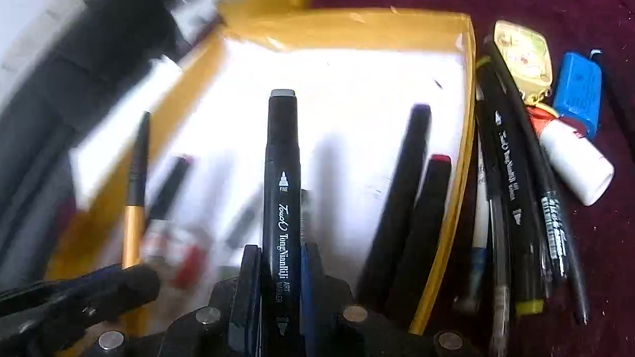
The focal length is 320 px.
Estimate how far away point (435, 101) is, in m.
0.182
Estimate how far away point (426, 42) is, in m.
0.195
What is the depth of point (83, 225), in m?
0.195
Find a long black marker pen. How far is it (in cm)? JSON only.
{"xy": [280, 343], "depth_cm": 9.8}
